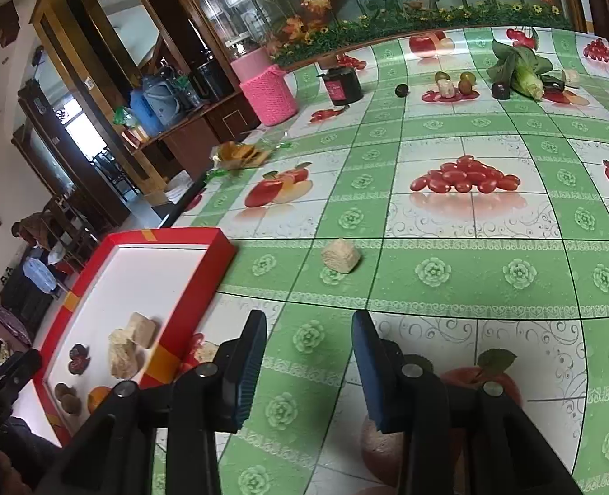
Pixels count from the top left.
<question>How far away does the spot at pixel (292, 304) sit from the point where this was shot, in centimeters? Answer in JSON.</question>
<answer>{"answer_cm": 18.9}</answer>
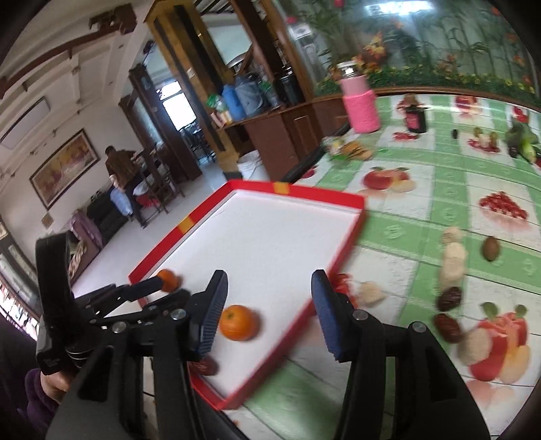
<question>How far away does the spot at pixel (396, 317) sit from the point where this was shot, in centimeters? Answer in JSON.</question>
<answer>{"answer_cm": 13.7}</answer>
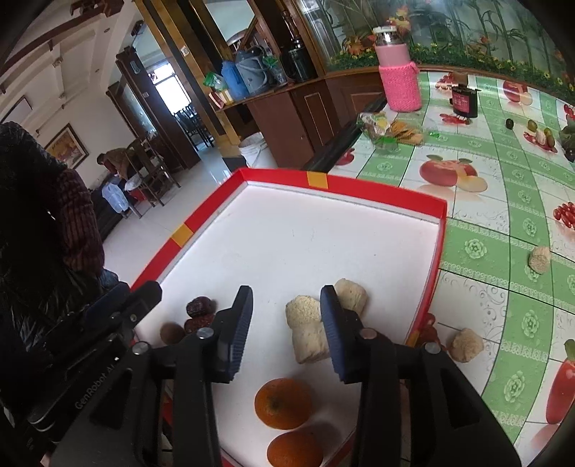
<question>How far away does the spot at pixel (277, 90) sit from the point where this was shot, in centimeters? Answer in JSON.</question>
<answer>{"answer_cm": 119.6}</answer>
